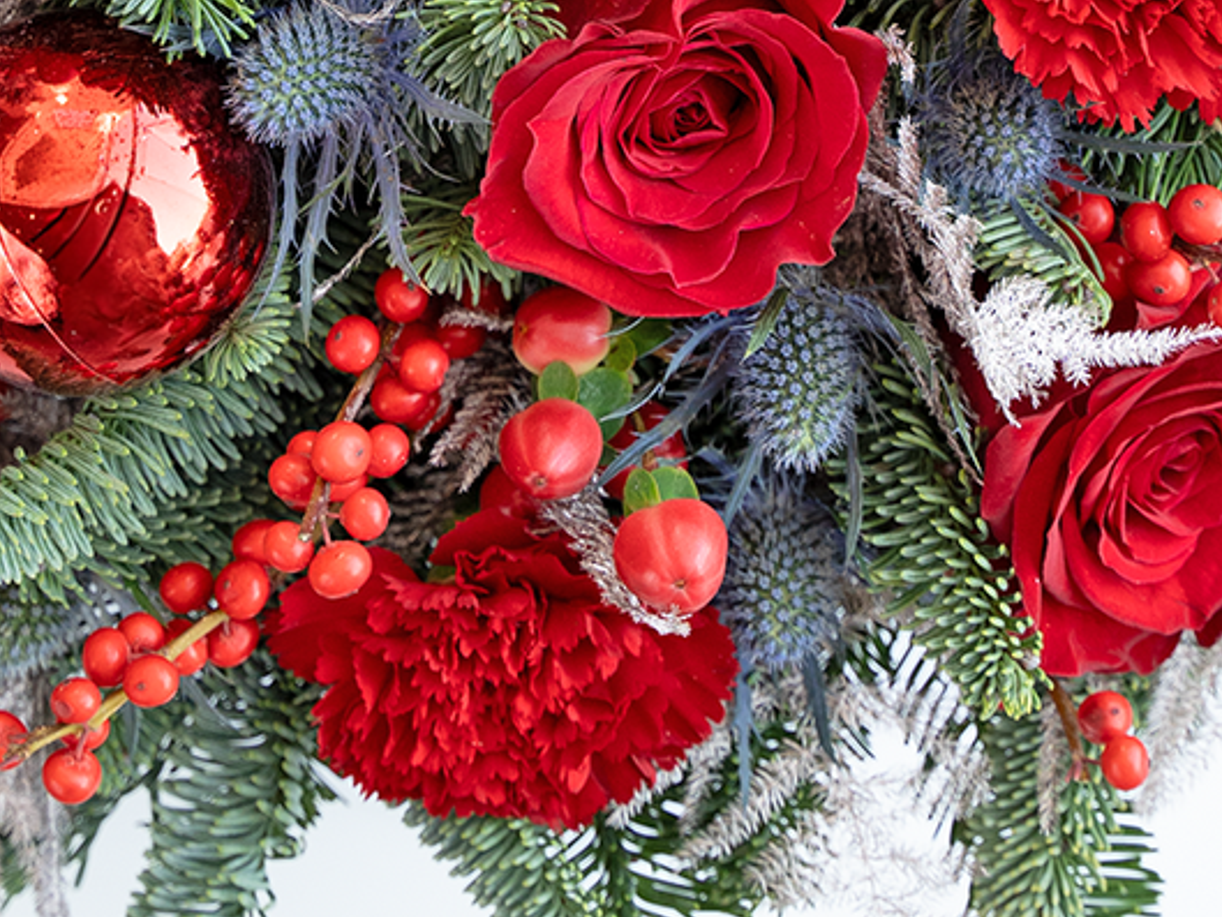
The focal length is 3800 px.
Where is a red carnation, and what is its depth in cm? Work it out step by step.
Position in the image: (502, 680)
Opposite edges: (273, 650), (724, 707)
Span in the image = sqrt((724 - 273)^2 + (707 - 650)^2) = 455 px
Physical span ≈ 7.1 cm
Depth = focal length * physical span / span in the image = 3800 * 7.1 / 455 = 59.3 cm
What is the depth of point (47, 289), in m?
0.590
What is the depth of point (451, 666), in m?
0.593
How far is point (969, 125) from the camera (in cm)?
60.9
